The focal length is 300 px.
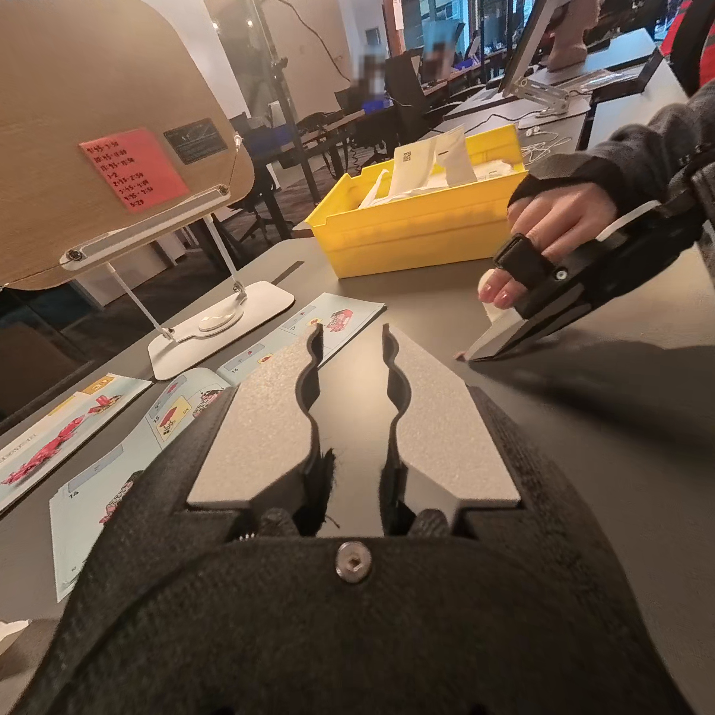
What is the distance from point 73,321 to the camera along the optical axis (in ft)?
10.470

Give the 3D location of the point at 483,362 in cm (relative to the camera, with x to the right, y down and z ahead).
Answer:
(11.4, 0.5, 27.0)

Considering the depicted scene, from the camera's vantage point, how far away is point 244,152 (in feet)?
1.429

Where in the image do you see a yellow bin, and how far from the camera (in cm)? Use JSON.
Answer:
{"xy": [418, 232], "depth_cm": 39.4}

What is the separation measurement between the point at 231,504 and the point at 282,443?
0.057 ft

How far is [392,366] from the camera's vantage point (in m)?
0.105

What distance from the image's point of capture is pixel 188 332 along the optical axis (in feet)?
1.581

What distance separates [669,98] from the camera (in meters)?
0.666

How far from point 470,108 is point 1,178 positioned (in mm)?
1676

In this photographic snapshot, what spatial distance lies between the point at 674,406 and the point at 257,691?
0.271m

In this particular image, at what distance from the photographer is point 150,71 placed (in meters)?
0.369

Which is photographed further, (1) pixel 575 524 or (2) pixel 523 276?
(2) pixel 523 276

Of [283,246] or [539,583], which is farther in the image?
[283,246]

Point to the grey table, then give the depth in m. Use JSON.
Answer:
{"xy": [580, 464], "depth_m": 0.187}

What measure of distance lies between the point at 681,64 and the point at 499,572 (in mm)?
2123

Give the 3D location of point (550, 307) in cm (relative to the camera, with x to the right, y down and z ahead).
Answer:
(13.9, -3.6, 21.5)

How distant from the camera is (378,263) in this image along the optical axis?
17.62 inches

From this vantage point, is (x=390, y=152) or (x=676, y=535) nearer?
(x=676, y=535)

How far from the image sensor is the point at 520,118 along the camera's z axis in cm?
96.0
